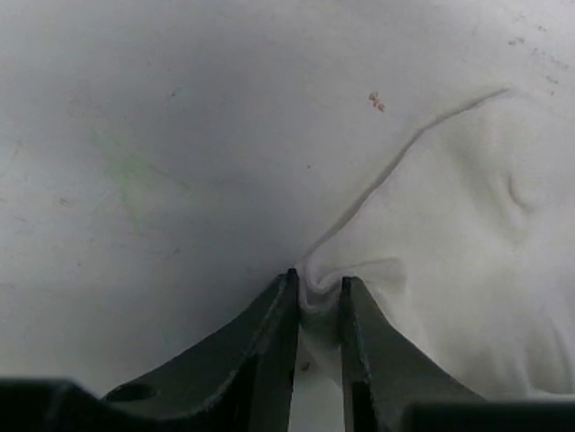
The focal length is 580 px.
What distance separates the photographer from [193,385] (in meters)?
0.079

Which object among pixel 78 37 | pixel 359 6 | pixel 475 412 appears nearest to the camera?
pixel 475 412

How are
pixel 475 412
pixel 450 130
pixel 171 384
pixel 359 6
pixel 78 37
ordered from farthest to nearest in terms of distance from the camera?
1. pixel 450 130
2. pixel 359 6
3. pixel 78 37
4. pixel 171 384
5. pixel 475 412

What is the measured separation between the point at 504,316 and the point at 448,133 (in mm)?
65

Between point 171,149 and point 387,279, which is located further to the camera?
point 387,279

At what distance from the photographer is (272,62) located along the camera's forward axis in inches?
5.25

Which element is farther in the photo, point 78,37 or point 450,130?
point 450,130

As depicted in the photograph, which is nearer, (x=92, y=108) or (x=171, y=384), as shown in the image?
(x=171, y=384)

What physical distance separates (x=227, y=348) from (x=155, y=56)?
0.210ft

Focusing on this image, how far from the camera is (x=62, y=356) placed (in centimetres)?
13.4

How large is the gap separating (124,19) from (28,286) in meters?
0.059

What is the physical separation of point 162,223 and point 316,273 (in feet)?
0.139

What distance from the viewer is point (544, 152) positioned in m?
0.176

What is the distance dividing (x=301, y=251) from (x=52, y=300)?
0.059 m

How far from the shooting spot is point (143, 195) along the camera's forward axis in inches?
5.15

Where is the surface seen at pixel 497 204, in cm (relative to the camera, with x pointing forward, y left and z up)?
(17.0, -6.4, 0.4)

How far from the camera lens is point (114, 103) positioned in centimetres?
12.3

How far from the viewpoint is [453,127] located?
0.159 metres

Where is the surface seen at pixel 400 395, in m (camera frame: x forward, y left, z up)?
(0.072, -0.014, -0.023)

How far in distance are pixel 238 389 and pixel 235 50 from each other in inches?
3.12

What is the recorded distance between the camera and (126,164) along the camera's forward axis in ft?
0.417

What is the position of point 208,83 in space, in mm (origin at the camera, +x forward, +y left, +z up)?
(129, 17, 29)

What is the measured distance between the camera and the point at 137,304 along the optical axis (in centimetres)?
13.8
